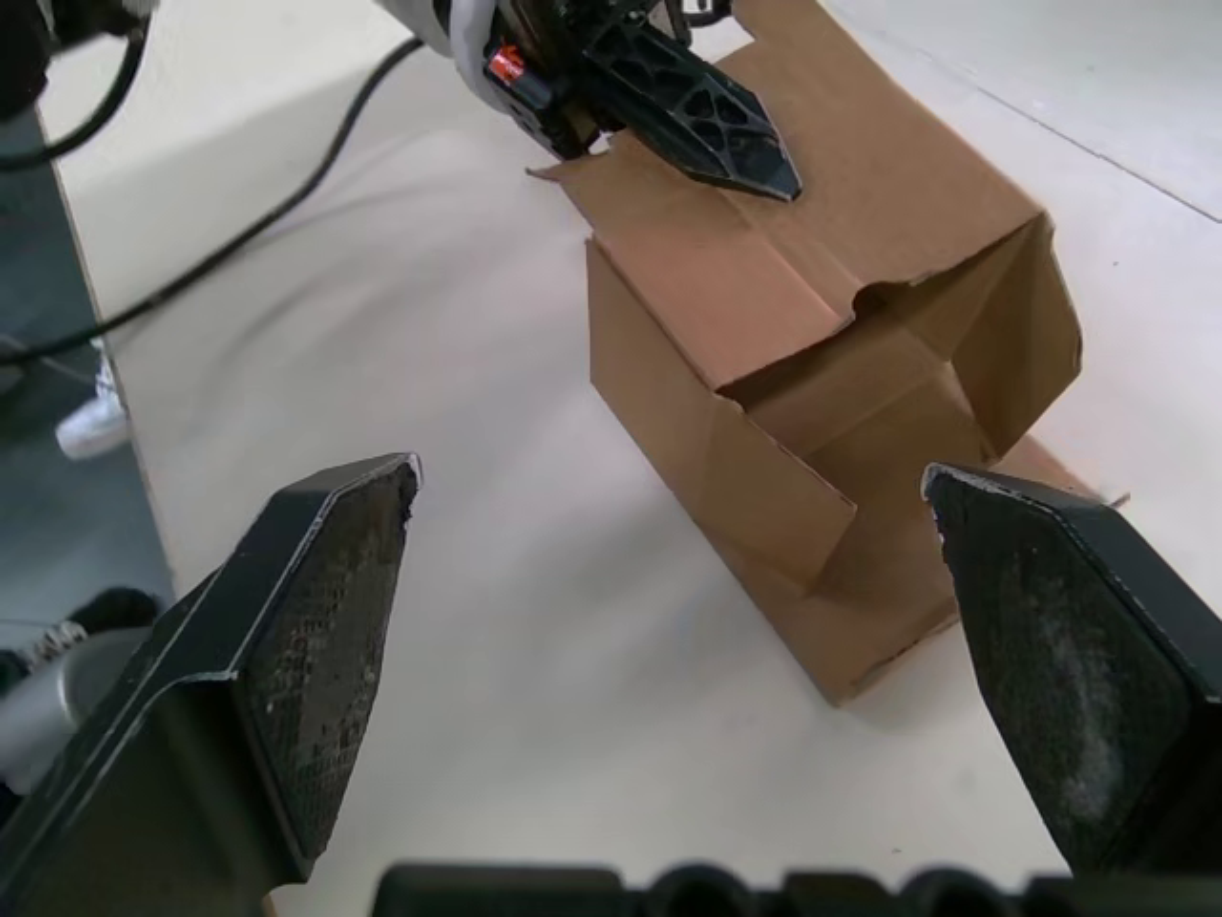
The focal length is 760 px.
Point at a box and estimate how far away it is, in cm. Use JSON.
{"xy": [913, 237], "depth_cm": 17.8}
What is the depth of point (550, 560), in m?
0.228
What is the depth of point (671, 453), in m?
0.220
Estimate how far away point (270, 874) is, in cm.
6.6
